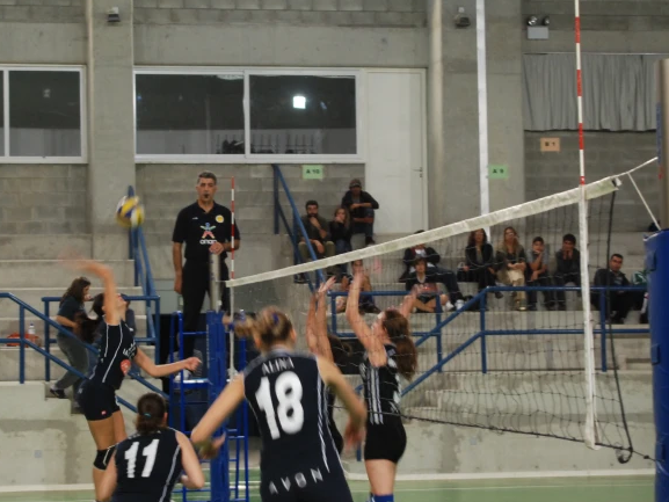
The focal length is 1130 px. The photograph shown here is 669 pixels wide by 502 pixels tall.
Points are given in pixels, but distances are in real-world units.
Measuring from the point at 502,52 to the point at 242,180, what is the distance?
16.3 ft

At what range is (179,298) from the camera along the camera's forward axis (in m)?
17.9

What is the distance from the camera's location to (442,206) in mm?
19097

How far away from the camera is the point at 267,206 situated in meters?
19.2

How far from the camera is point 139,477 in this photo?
247 inches

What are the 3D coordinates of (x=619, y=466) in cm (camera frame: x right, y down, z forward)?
(365, 276, 1455)

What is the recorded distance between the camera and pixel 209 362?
9.24 meters

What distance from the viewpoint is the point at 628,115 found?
20387mm

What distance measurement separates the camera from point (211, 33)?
63.2 feet

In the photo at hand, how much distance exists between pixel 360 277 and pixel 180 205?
1164 centimetres

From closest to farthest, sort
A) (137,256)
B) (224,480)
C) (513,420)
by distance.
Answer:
1. (224,480)
2. (513,420)
3. (137,256)

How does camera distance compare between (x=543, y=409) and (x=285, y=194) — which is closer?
(x=543, y=409)

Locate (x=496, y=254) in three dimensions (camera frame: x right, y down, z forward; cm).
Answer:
(241, 5, 1678)

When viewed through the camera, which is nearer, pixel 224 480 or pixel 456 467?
pixel 224 480

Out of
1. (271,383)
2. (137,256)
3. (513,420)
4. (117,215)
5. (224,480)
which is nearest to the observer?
(271,383)

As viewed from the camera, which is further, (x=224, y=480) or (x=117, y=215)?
(x=117, y=215)

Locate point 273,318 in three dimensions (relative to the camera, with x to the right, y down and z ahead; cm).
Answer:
(-31, 34, 569)

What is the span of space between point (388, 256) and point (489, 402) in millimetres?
4048

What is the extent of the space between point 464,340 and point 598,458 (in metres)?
2.24

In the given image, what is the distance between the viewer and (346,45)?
64.4 ft

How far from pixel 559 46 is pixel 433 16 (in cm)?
239

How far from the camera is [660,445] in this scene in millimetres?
5258

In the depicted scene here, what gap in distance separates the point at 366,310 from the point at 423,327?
53.1 inches
